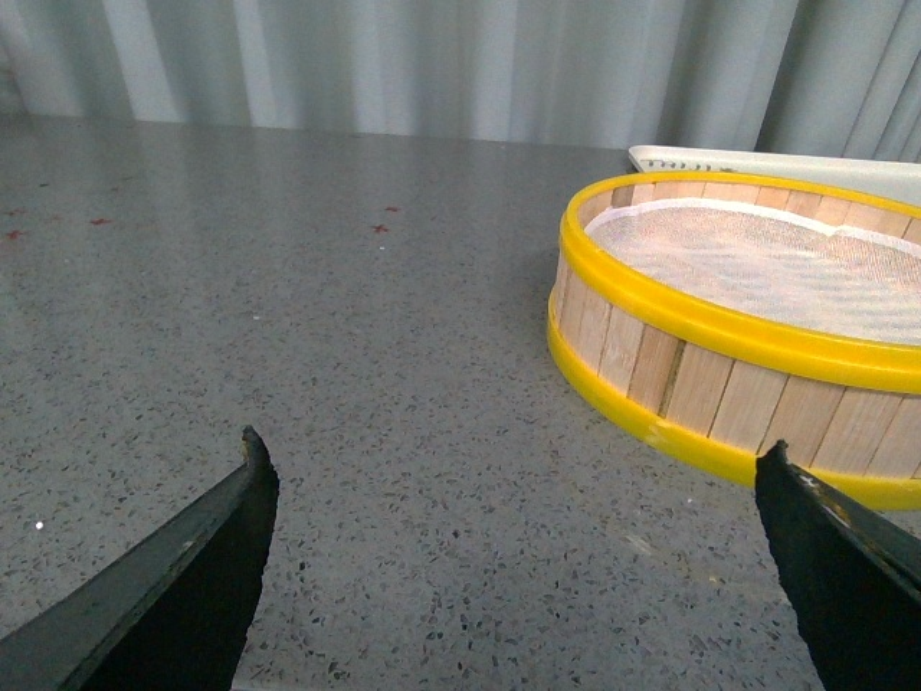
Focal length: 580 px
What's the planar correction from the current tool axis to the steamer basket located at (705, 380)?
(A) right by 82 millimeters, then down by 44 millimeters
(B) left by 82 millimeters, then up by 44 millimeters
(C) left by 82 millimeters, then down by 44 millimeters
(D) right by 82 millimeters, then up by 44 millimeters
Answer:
A
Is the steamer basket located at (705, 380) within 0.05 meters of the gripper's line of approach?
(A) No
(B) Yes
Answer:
A
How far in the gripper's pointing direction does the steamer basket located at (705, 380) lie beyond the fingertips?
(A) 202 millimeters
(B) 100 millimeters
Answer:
B
